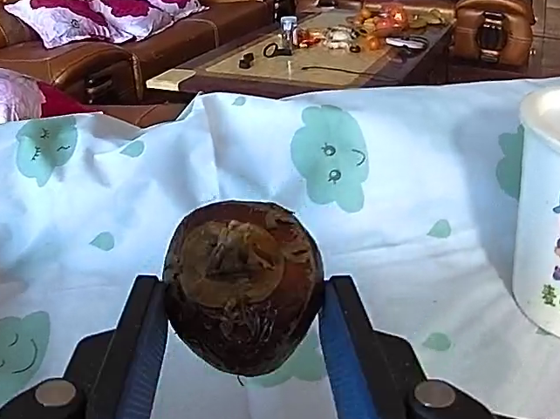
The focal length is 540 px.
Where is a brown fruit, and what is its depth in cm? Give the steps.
Position in the image: (244, 274)
Endpoints: (243, 202), (243, 375)
Apparent size = 375 − 202 = 173 px
True size ≈ 4.0 cm
Distance = focal length × true size ÷ apparent size = 540 × 4.0 ÷ 173 = 12.5 cm
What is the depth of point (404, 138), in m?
0.304
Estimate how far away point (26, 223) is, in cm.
29.7
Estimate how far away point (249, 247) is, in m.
0.117
